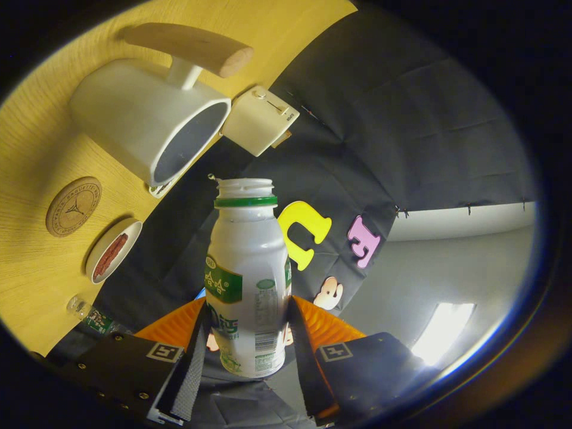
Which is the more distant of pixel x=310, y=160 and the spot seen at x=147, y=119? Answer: pixel x=310, y=160
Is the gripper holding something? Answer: Yes, the gripper is holding a white and green bottle.
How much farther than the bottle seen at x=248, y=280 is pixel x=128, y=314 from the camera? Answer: 46.7 centimeters
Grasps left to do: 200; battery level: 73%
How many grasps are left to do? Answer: 200 grasps
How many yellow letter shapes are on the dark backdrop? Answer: One
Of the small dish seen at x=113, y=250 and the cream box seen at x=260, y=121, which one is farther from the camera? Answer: the cream box
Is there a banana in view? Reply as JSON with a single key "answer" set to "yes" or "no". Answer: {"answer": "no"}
